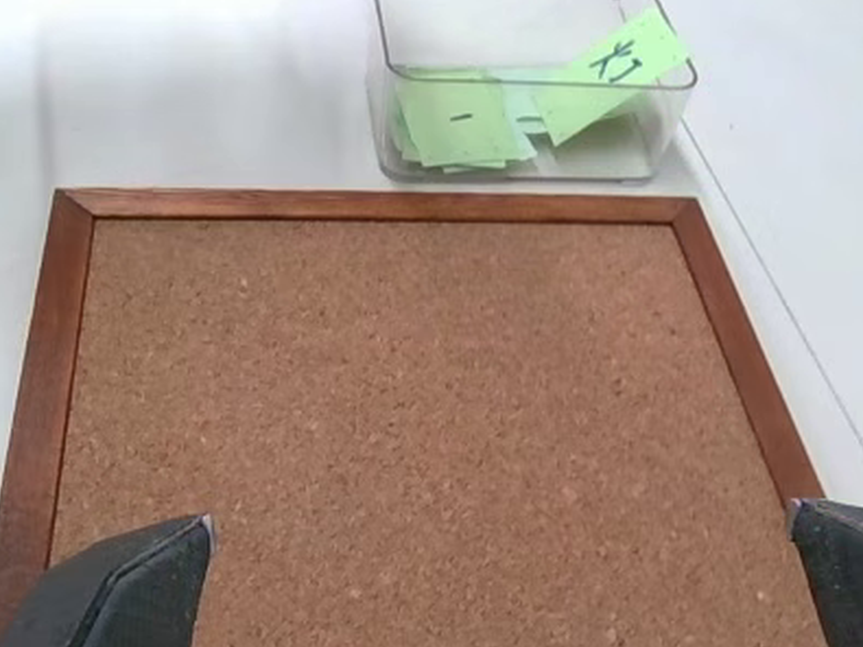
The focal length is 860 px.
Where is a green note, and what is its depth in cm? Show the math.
Location: (643, 51)
Endpoints: (543, 119), (671, 31)
Size in the image = √((671 - 543)² + (119 - 31)²) = 155 px
True size ≈ 7.2 cm
Distance = focal length × true size / size in the image = 860 × 7.2 / 155 = 39.9 cm
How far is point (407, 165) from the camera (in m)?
0.378
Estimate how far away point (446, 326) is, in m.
0.346
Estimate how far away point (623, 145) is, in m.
0.394
